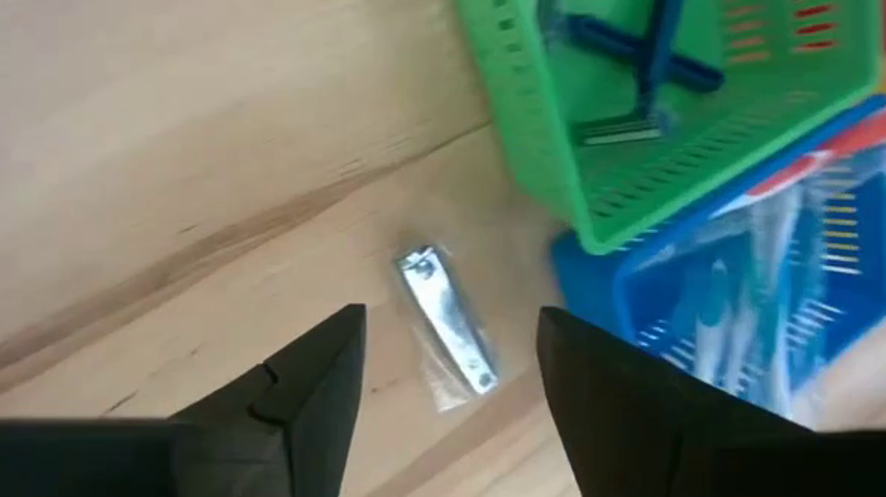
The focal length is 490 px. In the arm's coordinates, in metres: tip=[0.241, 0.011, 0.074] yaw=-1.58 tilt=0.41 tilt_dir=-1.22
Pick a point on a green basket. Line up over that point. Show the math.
Green basket: pixel (781, 21)
Going straight down, the gripper lands at: (357, 245)
Offset right in the image ≈ 0.179 m
Offset up in the image ≈ 0.089 m
Image right, in the arm's axes = (cos(yaw), sin(yaw)) = (cos(-1.58), sin(-1.58)) = (-0.009, -1.000)
Image up, in the arm's axes = (-sin(yaw), cos(yaw)) = (1.000, -0.009)
Move = offset right * image right + offset up * image up = 0.179 * (-0.009, -1.000) + 0.089 * (1.000, -0.009) = (0.087, -0.180) m
Goal = tip + move = (0.241, 0.011) + (0.087, -0.180) = (0.328, -0.169) m
Length of the move = sqrt(0.087^2 + (-0.180)^2) = 0.200 m
Already lined up (within 0.02 m)? 0.200 >= 0.02, so no
